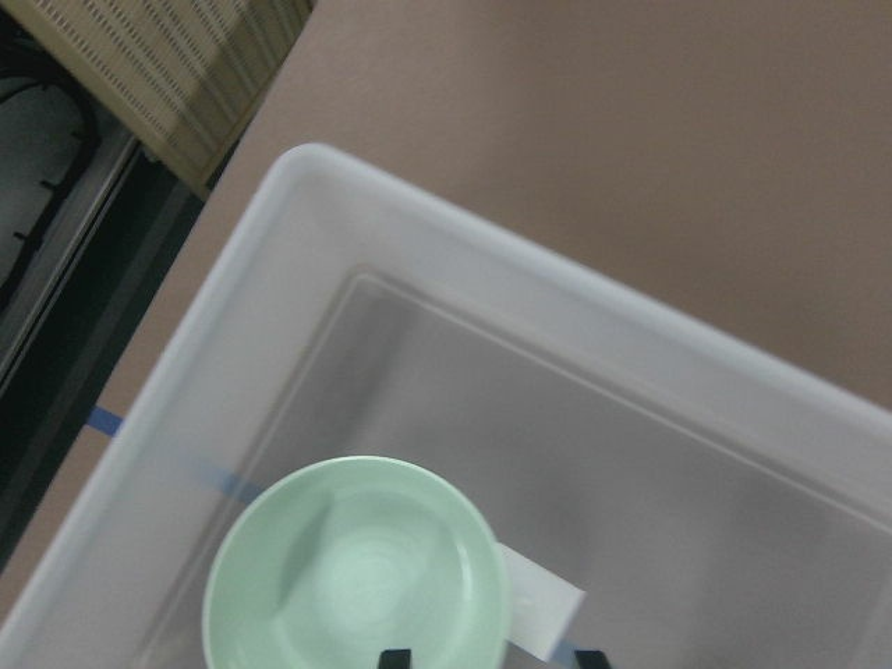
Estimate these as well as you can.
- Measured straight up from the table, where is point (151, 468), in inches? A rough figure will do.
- 3 inches
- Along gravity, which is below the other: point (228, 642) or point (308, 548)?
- point (308, 548)
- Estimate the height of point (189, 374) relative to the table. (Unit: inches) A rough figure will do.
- 3 inches
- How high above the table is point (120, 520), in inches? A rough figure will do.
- 3 inches
